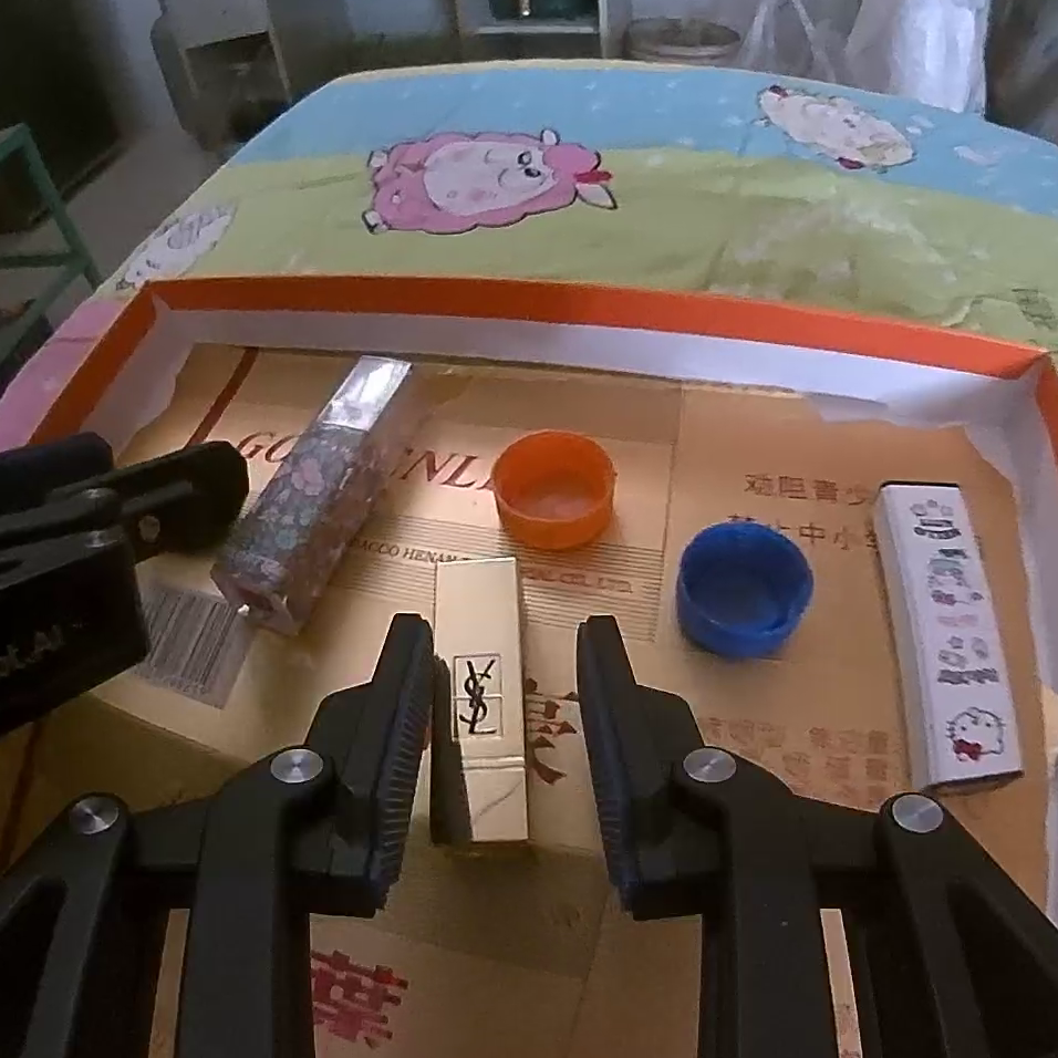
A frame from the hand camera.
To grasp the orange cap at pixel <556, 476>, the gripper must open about 30 millimetres.
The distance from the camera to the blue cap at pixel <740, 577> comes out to 147 millimetres.
